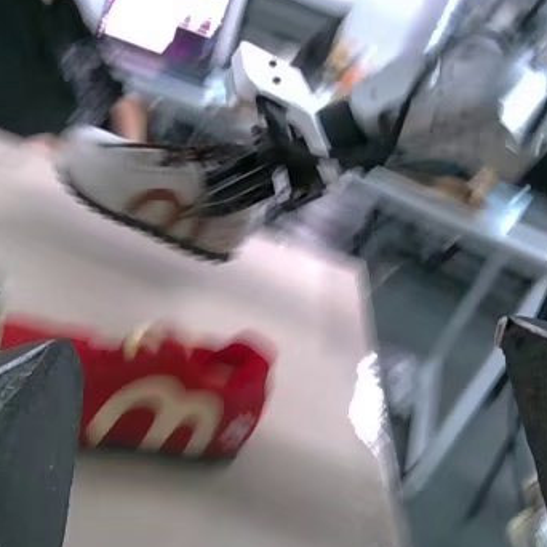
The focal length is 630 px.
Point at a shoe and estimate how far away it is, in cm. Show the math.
Location: (168, 395)
Endpoints: (126, 447), (139, 330)
Size in the image = sqrt((139 - 126)^2 + (447 - 330)^2) = 118 px
True size ≈ 5.9 cm
Distance = focal length * true size / size in the image = 630 * 5.9 / 118 = 31.5 cm
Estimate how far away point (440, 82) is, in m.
0.38
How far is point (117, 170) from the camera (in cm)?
47.1
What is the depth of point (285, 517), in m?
0.32
